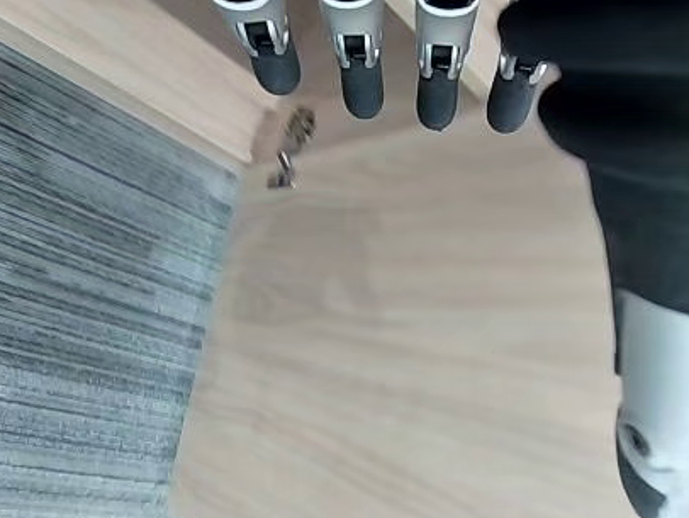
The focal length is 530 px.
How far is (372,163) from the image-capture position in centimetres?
50.3

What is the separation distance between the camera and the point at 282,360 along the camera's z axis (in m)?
0.540

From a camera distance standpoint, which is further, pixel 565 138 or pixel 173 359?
pixel 173 359

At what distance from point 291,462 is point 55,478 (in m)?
0.297

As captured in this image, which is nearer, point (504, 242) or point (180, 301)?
point (504, 242)

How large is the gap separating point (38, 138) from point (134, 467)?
0.395 meters

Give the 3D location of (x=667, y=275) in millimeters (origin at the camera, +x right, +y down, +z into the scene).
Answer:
(42, 2, 66)

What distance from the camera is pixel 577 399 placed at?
1.038ft

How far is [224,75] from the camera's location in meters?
0.667

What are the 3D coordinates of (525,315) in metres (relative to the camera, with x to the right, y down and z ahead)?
(0.124, 0.038, 0.353)

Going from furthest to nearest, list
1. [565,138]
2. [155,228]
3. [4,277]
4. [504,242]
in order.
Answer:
[155,228] → [4,277] → [504,242] → [565,138]

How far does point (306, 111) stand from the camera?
0.609 meters

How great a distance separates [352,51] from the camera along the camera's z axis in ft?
0.546

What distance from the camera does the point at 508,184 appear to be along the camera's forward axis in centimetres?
38.4

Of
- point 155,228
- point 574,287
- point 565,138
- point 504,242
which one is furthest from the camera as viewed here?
point 155,228

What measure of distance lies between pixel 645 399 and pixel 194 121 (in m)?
0.636

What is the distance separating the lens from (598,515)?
0.295m

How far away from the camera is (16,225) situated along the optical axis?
1.966ft

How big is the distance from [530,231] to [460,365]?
0.109 metres

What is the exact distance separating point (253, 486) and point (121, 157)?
407 mm

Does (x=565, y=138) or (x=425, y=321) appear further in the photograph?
(x=425, y=321)

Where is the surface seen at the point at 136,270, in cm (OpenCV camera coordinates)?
(-24.9, 1.3, 67.4)

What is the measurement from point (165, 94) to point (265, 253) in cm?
21.6
